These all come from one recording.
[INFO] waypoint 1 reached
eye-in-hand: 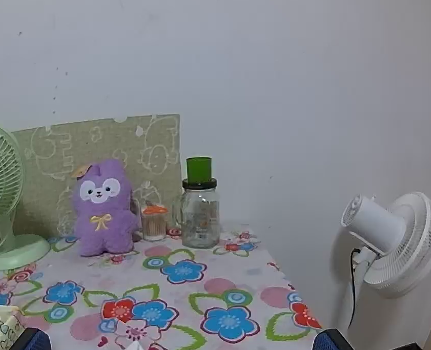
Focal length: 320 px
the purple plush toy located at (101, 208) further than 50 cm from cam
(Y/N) Y
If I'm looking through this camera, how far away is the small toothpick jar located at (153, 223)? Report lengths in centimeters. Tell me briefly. I'd estimate 68.9 cm.
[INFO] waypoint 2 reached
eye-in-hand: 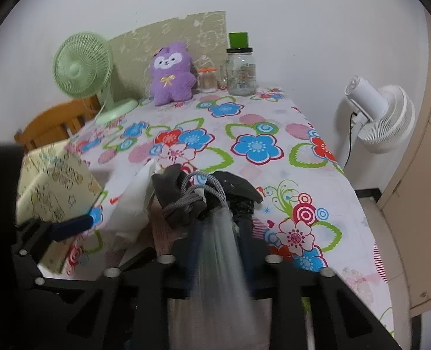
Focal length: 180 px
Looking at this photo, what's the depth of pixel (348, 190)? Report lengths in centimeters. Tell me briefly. Around 18.5 cm.
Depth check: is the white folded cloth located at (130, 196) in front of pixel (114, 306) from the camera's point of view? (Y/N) N
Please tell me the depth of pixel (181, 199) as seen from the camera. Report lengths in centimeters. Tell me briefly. Around 14.3 cm.
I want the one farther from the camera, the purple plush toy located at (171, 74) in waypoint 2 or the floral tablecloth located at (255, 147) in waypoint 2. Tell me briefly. The purple plush toy is the more distant one.
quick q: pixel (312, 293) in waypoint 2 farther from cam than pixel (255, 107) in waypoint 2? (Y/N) N
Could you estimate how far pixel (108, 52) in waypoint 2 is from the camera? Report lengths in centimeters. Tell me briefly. About 33.5 cm from the camera.
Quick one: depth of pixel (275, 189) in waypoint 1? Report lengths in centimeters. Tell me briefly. It's 81.7 cm away.
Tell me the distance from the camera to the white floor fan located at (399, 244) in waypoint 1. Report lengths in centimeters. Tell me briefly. Depth: 67.0 cm.
